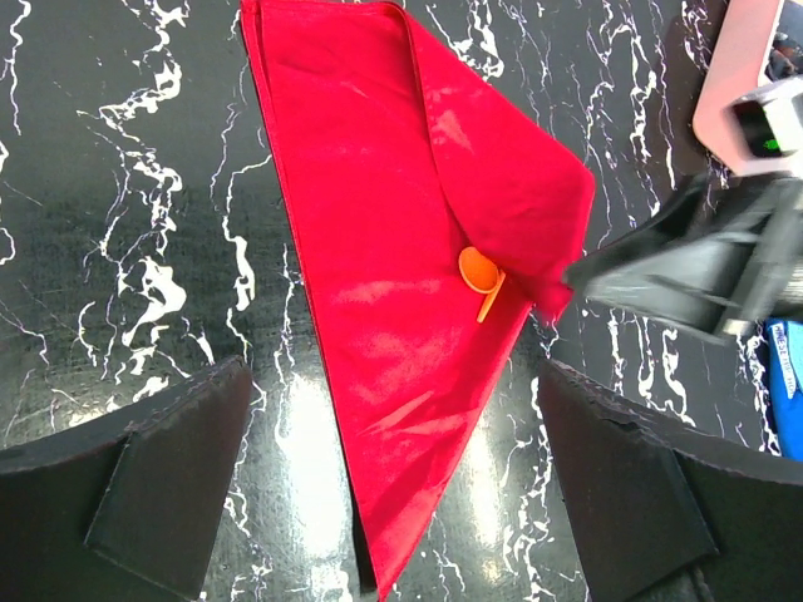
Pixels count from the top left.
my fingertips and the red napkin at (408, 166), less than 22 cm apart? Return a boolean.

false

